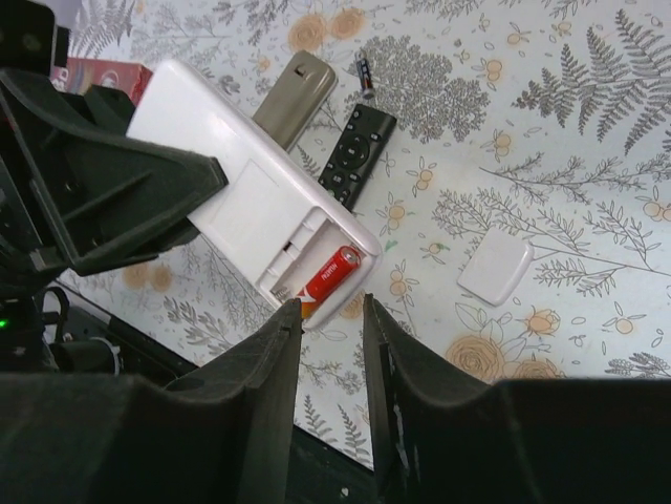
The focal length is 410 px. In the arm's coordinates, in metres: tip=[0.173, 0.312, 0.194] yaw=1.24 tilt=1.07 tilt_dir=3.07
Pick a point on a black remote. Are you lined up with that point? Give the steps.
Black remote: pixel (369, 128)
Going straight down, the gripper lands at: (437, 312)
Error right in the picture: about -0.046 m
Error up in the picture: about 0.148 m
Picture right, in the arm's axes = (cos(yaw), sin(yaw)) = (cos(1.24), sin(1.24)) = (0.325, 0.946)
Picture up, in the arm's axes = (-sin(yaw), cos(yaw)) = (-0.946, 0.325)
Move = error right * picture right + error up * picture up = -0.046 * (0.325, 0.946) + 0.148 * (-0.946, 0.325) = (-0.155, 0.005) m
New position = tip + move = (0.173, 0.312) + (-0.155, 0.005) = (0.018, 0.317) m
Length of the move = sqrt((-0.155)^2 + 0.005^2) = 0.155 m
Lined up (within 0.02 m)? 0.155 >= 0.02, so no
